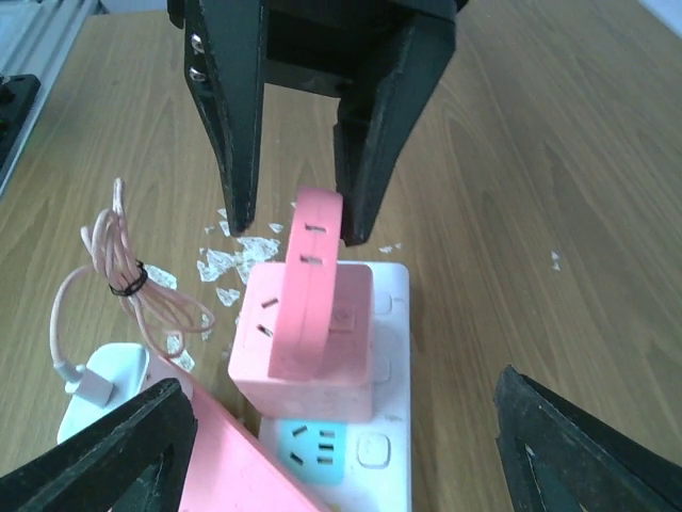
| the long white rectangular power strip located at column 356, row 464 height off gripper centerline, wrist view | 11 cm down |
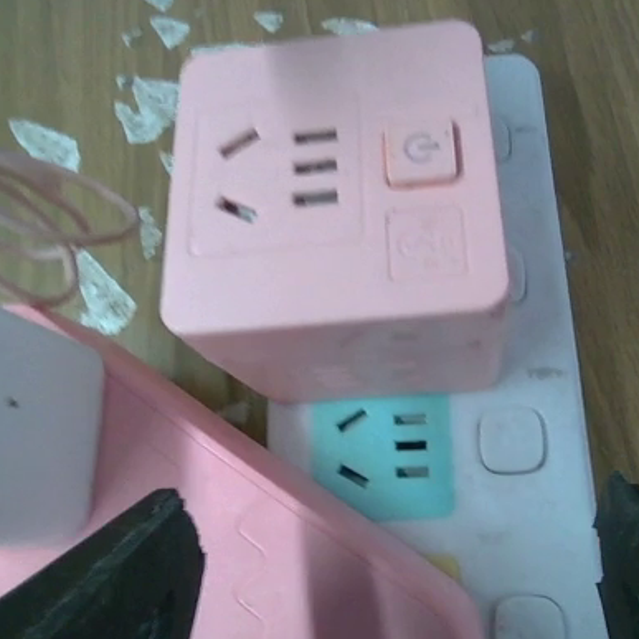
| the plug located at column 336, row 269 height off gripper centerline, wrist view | 3 cm up |
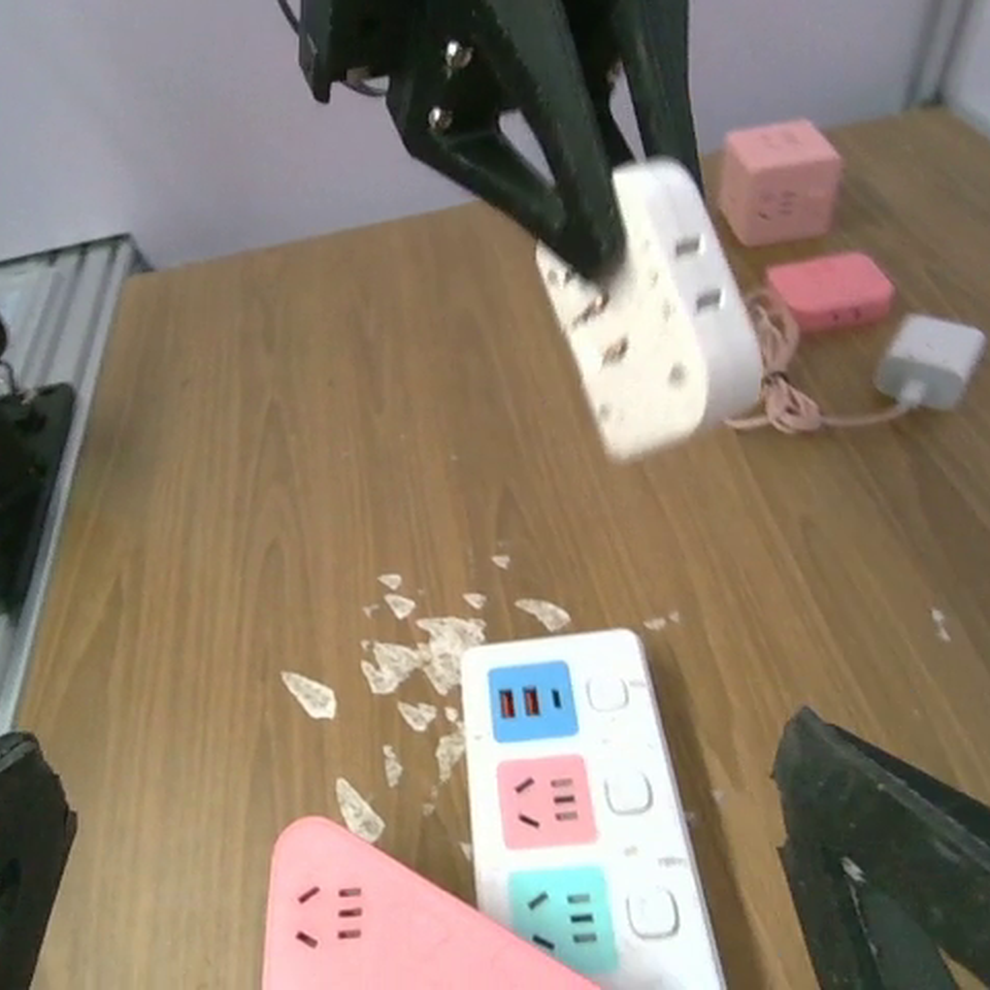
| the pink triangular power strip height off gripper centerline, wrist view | 17 cm down |
